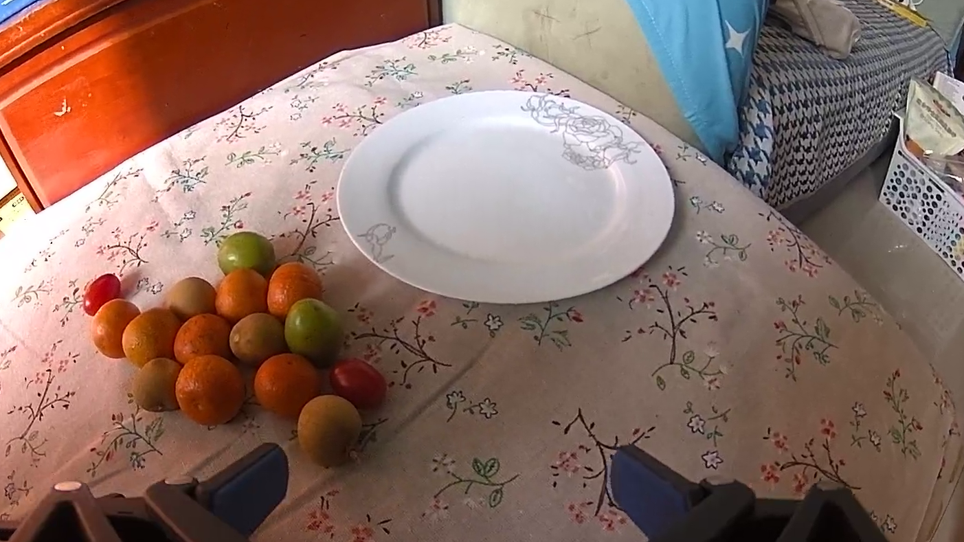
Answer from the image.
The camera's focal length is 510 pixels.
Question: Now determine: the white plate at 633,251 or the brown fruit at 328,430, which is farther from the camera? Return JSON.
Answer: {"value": "white plate"}

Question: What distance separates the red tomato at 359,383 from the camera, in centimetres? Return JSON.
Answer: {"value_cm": 22.1}

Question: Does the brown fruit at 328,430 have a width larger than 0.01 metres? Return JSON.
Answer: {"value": true}

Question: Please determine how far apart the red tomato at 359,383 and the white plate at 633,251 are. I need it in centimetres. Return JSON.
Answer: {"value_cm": 15.5}

